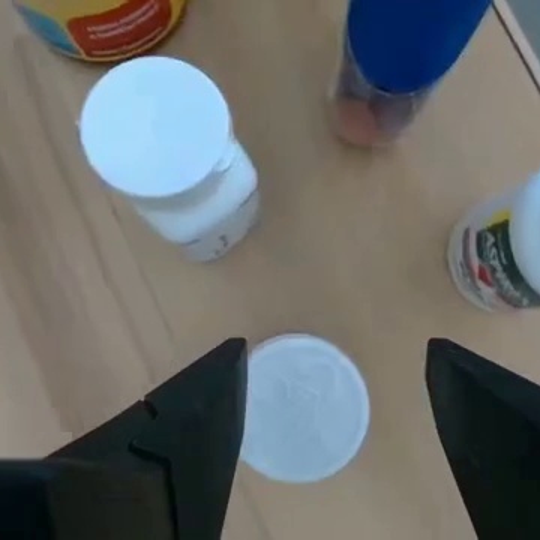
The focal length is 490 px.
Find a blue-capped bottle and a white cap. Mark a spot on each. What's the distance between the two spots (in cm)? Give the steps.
Blue-capped bottle: pixel (408, 35), depth: about 14.1 cm
White cap: pixel (155, 117), depth: about 13.1 cm
Gap across the image: about 7.6 cm
Depth gap = 14.1 - 13.1 = 1.0 cm
Straight-line distance = sqrt(gap across the image^2 + depth gap^2) = sqrt(7.6^2 + 1.0^2) = 7.7 cm
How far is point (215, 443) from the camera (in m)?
0.077
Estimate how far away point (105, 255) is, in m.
0.253
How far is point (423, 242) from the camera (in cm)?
21.6
